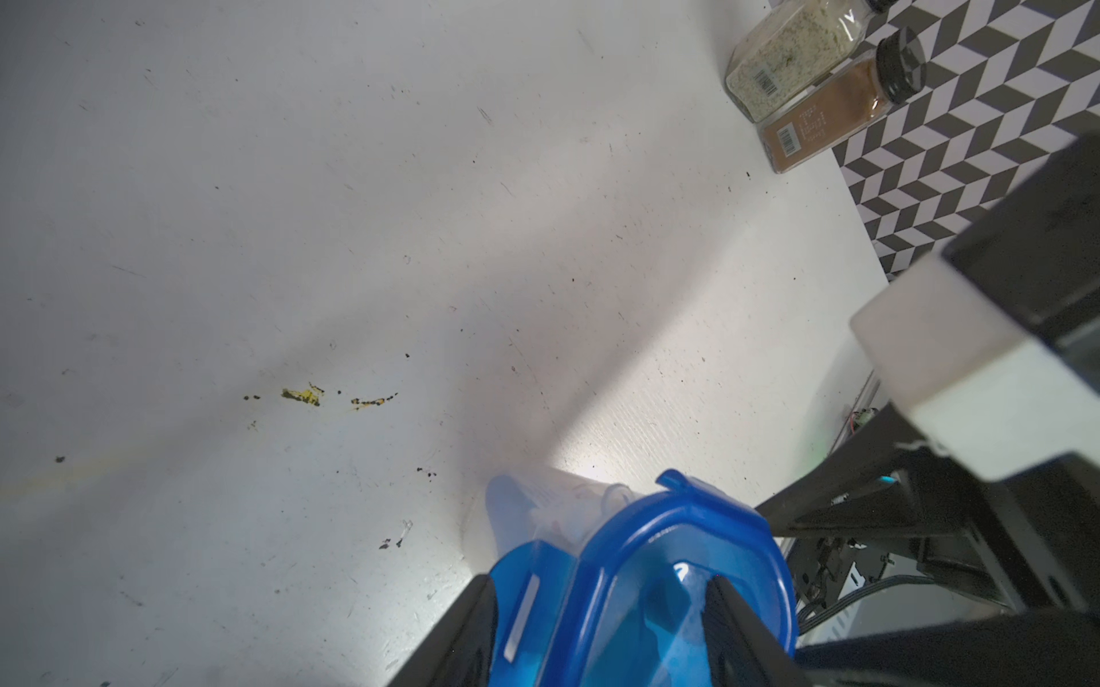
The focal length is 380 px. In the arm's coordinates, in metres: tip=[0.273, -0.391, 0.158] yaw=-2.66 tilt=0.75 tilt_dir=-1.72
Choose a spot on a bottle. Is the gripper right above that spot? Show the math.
Bottle: at (880, 79)
Spot straight below the gripper: (585, 586)
Error right in the picture: about 0.257 m
Error up in the picture: about 0.263 m
Picture right, in the arm's axes = (cos(yaw), sin(yaw)) = (cos(-2.66), sin(-2.66)) = (-0.886, -0.463)
Picture up, in the arm's axes = (-sin(yaw), cos(yaw)) = (0.463, -0.886)
Move = error right * picture right + error up * picture up = 0.257 * (-0.886, -0.463) + 0.263 * (0.463, -0.886) = (-0.106, -0.352) m
Target = tip + move = (0.273, -0.391) + (-0.106, -0.352) = (0.167, -0.743) m
Length of the move = sqrt((-0.106)^2 + (-0.352)^2) = 0.368 m
Lined up (within 0.02 m)? 0.368 >= 0.02, so no
